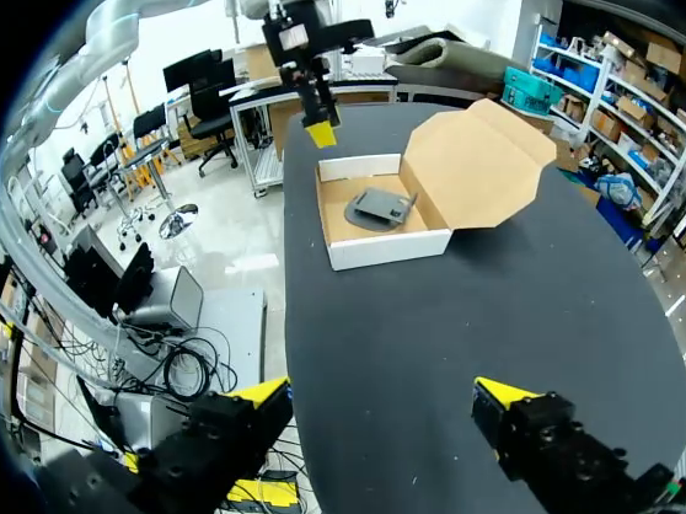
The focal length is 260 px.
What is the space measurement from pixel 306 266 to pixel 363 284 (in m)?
0.076

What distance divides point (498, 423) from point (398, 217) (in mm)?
290

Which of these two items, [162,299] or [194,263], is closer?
[162,299]

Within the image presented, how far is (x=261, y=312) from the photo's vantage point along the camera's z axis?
103.5 centimetres

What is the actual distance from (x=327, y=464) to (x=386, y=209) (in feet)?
1.011

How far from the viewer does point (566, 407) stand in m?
0.048

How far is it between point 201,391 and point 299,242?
2.823 ft

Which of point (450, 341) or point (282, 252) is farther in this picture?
point (282, 252)

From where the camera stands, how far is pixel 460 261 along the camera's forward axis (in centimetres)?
31.0

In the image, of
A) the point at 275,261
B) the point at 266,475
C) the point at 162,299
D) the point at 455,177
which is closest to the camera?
the point at 455,177

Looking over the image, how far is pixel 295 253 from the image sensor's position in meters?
0.336

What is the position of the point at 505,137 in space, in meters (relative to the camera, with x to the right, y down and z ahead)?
(0.211, -0.170, 0.271)

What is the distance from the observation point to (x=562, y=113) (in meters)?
1.809

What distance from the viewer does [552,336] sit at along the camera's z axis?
0.226m

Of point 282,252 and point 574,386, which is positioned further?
point 282,252

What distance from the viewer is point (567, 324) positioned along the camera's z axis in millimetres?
232

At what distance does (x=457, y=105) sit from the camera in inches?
71.64

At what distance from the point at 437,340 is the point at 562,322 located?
18.3 centimetres

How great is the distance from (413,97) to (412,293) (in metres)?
2.125

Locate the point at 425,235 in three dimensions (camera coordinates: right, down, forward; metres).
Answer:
(0.095, -0.026, 0.286)

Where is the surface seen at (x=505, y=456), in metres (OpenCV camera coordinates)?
(0.053, 0.067, 0.054)

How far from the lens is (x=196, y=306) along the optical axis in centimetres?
101.2

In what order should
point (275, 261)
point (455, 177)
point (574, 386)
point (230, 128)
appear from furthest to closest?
point (230, 128)
point (275, 261)
point (455, 177)
point (574, 386)
